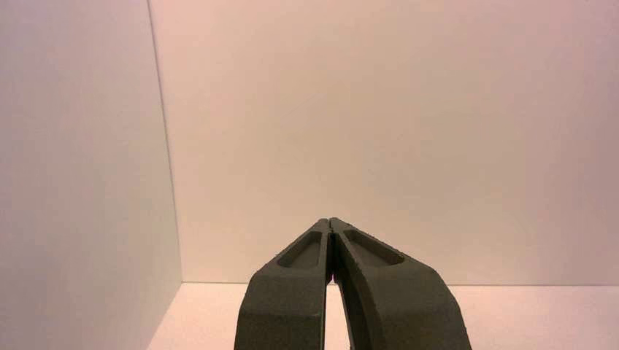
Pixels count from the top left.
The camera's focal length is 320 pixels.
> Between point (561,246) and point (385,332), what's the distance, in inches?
Approximately 30.0 in.
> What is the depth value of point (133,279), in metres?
Approximately 0.492 m.
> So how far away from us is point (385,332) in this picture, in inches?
Approximately 2.7 in.
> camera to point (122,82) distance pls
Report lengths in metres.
Approximately 0.457 m.
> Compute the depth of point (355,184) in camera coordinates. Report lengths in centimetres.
Approximately 60.6 cm.
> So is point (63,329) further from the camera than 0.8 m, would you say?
Nope.
